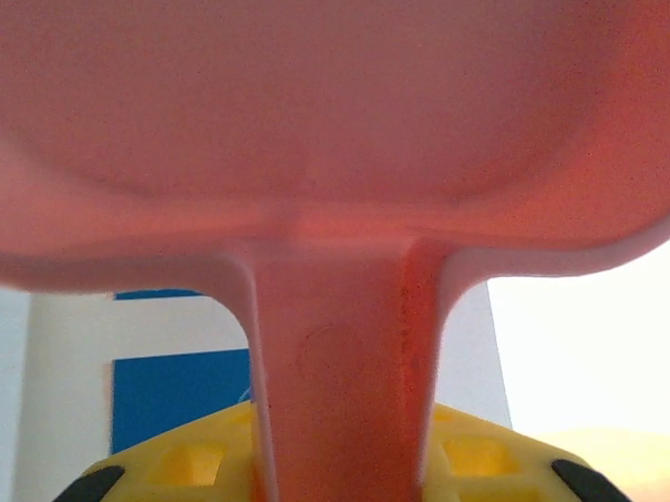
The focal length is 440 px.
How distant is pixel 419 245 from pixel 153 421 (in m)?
0.854

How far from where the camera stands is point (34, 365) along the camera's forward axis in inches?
29.78

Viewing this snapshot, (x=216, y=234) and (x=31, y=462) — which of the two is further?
(x=31, y=462)

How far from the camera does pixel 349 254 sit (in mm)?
61

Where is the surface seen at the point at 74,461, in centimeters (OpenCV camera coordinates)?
(-44.7, 36.1, 73.1)

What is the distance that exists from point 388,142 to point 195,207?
0.037m

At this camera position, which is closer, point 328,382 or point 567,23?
point 328,382

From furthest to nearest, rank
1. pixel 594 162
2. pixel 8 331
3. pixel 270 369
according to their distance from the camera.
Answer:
pixel 8 331, pixel 594 162, pixel 270 369

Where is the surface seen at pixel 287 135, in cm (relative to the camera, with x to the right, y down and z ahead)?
(-0.9, -2.1, 8.0)

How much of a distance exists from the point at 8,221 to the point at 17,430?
83.4 cm

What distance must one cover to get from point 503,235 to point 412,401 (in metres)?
0.030

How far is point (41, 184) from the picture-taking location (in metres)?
0.072

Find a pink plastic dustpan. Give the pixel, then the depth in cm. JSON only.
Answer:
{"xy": [329, 122], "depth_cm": 8.1}

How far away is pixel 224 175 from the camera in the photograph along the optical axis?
0.256 feet

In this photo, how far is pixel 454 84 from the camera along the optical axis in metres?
0.084

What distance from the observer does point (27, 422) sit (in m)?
0.718

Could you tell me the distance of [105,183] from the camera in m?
0.076

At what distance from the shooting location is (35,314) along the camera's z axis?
2.561 feet
